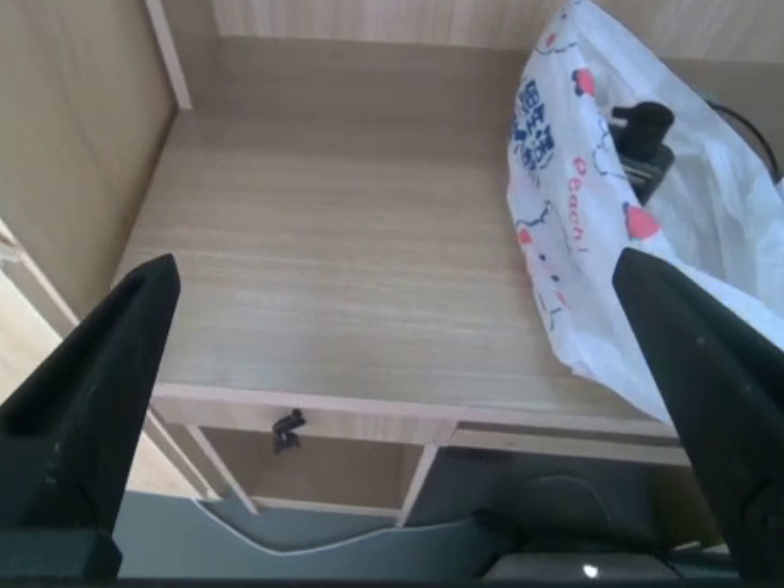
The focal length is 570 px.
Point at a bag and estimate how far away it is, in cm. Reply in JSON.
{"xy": [713, 226], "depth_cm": 45.6}
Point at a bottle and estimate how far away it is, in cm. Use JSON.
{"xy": [645, 157], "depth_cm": 40.7}
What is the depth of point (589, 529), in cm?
94.7
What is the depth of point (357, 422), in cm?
48.1
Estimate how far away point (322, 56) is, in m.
0.615
